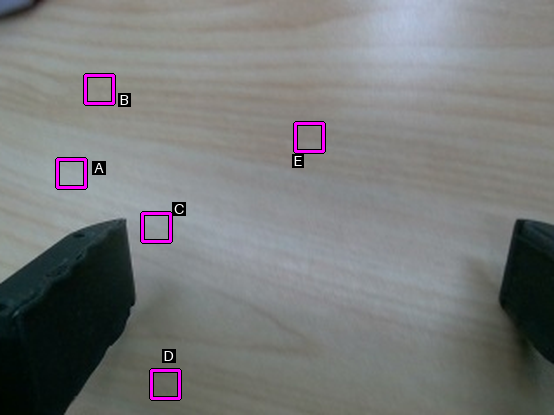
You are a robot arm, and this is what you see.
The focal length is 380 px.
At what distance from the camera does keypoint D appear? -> The distance from the camera to keypoint D comes out to 96 mm.
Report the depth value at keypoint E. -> The camera sees keypoint E at a depth of 123 mm.
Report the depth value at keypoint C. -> Along the camera's viewing axis, keypoint C is 113 mm out.
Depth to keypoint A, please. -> The camera is separated from keypoint A by 124 mm.
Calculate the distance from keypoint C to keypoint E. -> The segment joining keypoint C and keypoint E has a length of 56 mm.
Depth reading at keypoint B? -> Keypoint B appears at a camera distance of 139 mm.
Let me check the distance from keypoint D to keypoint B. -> A string stretched from keypoint D to keypoint B would measure 106 mm.
